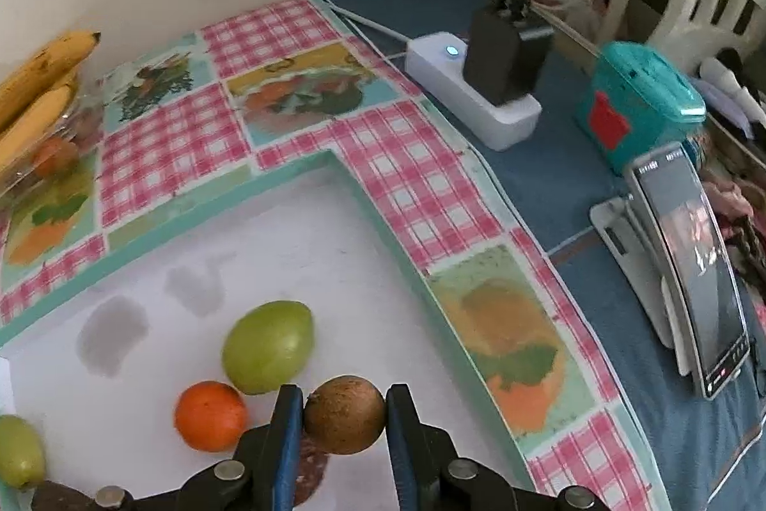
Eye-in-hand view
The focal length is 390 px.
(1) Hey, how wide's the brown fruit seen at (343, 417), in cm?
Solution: 2.6cm
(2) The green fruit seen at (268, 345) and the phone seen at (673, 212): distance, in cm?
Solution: 24.7cm
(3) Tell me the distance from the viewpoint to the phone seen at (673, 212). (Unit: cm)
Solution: 17.1cm
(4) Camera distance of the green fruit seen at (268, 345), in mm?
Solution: 175mm
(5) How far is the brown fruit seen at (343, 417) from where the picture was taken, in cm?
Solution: 11.4cm
